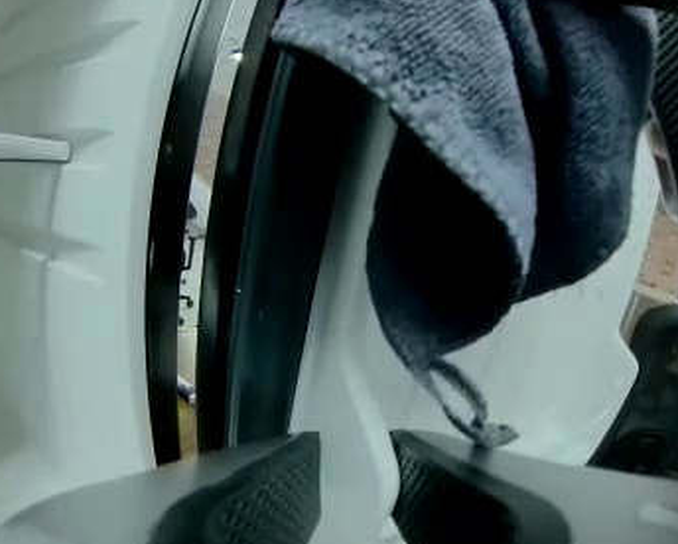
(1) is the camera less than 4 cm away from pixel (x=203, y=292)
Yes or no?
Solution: No.
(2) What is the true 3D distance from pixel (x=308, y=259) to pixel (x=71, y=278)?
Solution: Roughly 95 mm.
